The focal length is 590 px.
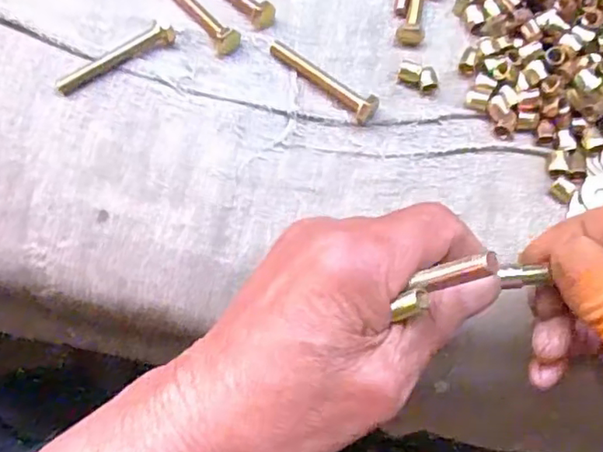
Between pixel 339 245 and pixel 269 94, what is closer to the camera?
pixel 339 245

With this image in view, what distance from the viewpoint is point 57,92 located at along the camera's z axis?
0.296m

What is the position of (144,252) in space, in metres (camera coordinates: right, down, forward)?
(-0.073, 0.012, 0.274)

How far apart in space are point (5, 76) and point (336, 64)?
168 mm

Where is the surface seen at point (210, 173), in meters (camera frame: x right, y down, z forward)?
(-0.044, -0.025, 0.285)

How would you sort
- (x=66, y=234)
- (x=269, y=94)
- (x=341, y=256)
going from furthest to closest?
(x=269, y=94), (x=66, y=234), (x=341, y=256)

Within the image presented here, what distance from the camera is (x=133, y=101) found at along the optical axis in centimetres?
29.8

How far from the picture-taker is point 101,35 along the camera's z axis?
0.310 meters

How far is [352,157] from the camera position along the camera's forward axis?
29.4 cm

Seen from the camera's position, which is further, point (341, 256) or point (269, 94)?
point (269, 94)

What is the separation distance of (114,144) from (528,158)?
0.672 feet

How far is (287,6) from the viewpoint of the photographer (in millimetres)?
322

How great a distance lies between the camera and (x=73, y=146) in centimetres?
28.7

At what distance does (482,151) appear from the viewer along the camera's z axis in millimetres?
294

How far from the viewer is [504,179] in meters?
0.287

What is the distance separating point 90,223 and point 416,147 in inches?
6.37

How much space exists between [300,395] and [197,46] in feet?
0.667

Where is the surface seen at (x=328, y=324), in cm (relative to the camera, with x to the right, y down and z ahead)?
(0.8, 3.1, 18.4)

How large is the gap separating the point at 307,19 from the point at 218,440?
22.5cm

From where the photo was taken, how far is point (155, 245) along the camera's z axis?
274mm

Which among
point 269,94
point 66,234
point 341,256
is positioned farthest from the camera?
point 269,94

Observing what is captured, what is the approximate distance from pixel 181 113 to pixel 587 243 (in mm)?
194

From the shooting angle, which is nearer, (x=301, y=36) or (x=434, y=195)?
(x=434, y=195)
